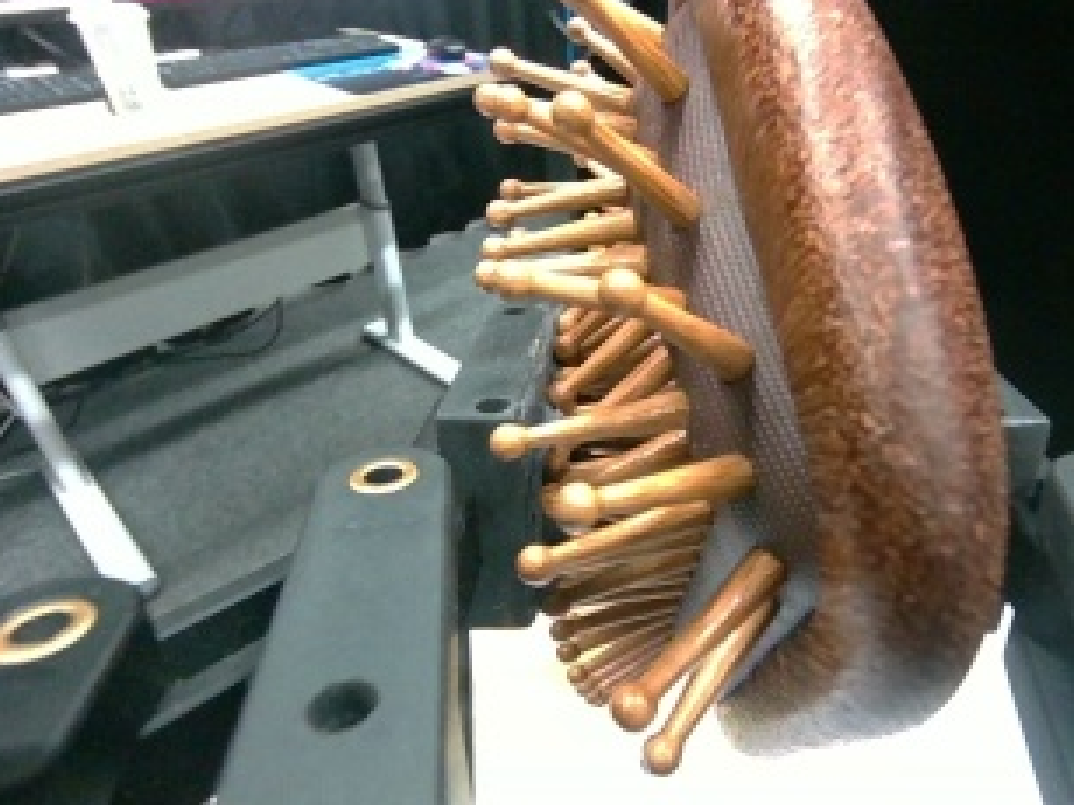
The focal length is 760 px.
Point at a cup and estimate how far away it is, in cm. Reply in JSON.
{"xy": [110, 26], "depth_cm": 100.5}
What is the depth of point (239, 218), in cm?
171.8
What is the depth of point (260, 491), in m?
1.499
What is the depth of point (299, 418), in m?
1.698
